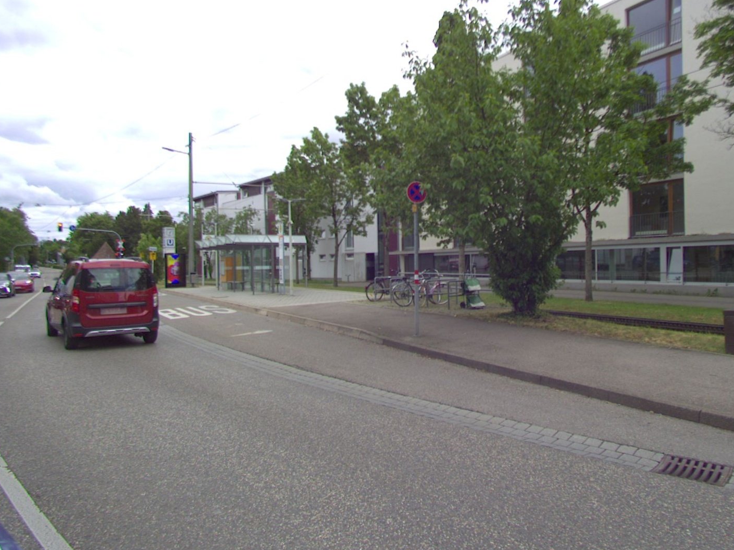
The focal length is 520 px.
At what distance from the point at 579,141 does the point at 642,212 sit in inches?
745

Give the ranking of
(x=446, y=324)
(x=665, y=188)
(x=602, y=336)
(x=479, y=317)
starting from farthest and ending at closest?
1. (x=665, y=188)
2. (x=479, y=317)
3. (x=446, y=324)
4. (x=602, y=336)

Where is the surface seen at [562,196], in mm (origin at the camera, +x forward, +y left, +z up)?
(11604, -4461, 1741)

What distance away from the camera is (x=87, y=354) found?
32.0 feet

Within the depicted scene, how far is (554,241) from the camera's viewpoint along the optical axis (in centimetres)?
1109

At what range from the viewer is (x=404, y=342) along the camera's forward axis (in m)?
9.55

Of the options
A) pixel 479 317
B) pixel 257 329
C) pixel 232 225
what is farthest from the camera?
pixel 232 225

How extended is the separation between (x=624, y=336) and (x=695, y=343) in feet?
3.78

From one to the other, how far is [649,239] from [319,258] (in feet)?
110

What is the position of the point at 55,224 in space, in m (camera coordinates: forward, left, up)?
(56.49, 32.80, 5.22)

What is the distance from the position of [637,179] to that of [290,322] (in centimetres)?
890

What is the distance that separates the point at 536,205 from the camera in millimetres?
9849

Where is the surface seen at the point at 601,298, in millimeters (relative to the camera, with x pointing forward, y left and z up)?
(19555, -9049, -883)

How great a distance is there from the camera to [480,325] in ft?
36.5

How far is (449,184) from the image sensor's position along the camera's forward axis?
429 inches

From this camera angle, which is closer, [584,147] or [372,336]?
[584,147]

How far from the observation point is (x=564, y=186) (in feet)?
37.7

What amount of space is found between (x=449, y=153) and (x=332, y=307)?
7.86 metres

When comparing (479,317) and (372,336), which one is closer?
(372,336)

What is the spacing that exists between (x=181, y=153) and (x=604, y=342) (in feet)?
107

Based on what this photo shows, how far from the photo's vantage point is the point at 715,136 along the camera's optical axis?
66.3 ft

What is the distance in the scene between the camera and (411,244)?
40636 millimetres

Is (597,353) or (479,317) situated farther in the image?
(479,317)
